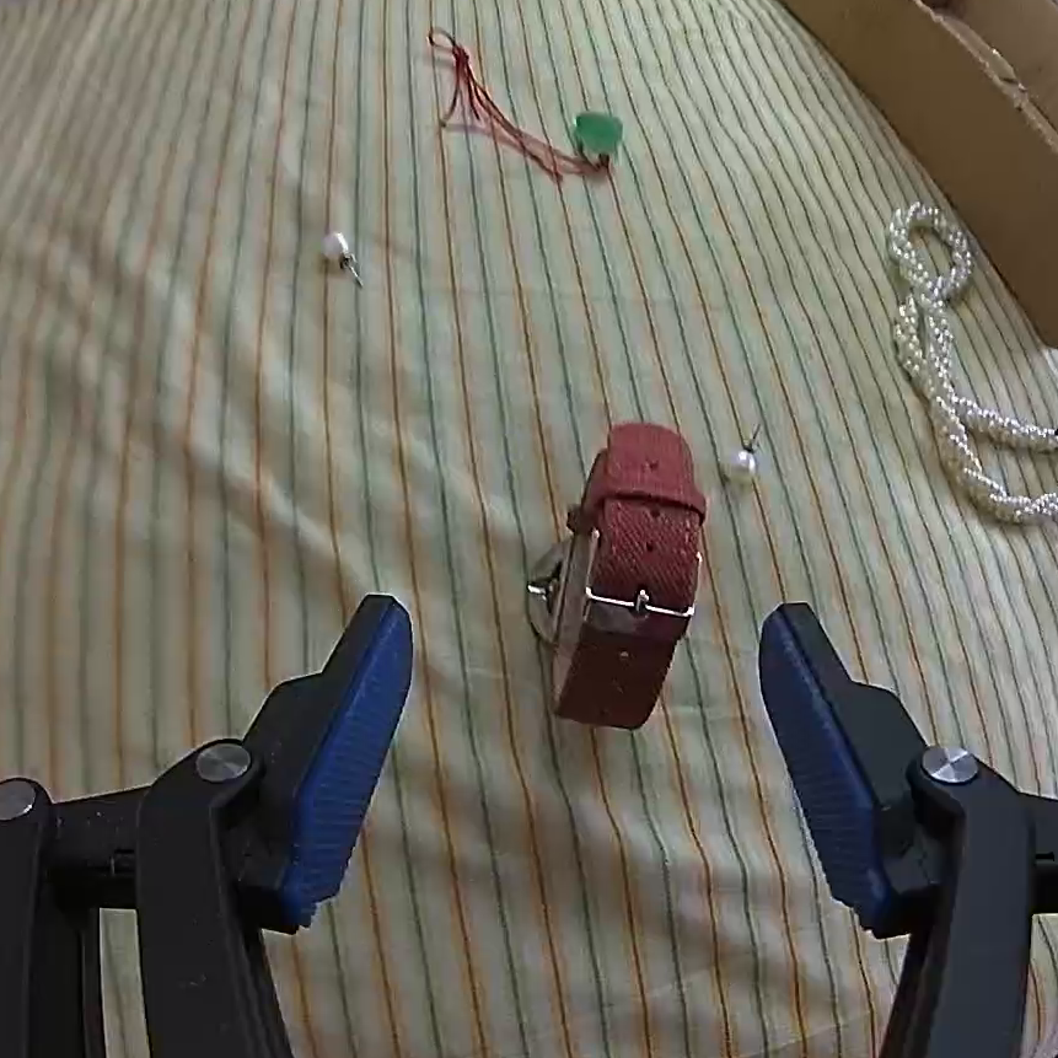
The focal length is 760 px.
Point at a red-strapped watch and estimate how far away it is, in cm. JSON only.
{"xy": [627, 570], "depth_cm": 13.2}
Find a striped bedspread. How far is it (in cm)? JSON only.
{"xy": [25, 386], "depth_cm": 16.5}
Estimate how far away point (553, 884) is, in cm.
14.6
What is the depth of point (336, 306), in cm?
20.1
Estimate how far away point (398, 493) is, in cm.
18.1
